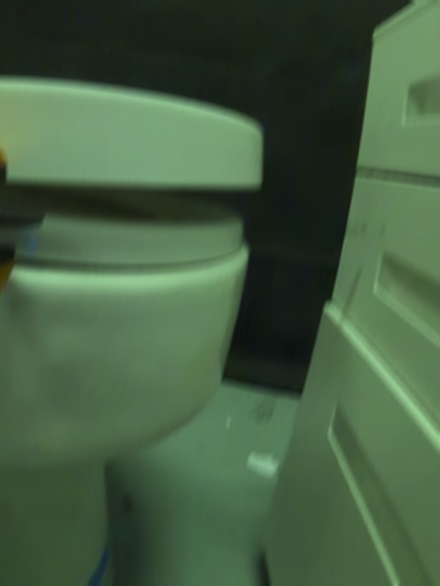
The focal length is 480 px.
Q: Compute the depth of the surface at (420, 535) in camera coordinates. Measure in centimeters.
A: 18.9 cm
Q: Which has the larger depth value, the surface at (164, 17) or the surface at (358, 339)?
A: the surface at (164, 17)
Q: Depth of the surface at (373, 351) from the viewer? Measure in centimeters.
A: 32.5 cm
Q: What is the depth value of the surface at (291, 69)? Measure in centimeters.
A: 87.2 cm
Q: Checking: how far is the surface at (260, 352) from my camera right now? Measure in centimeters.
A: 110.3 cm
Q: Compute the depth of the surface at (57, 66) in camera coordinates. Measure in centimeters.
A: 93.2 cm
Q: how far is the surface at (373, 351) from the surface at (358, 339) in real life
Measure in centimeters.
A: 2.6 cm
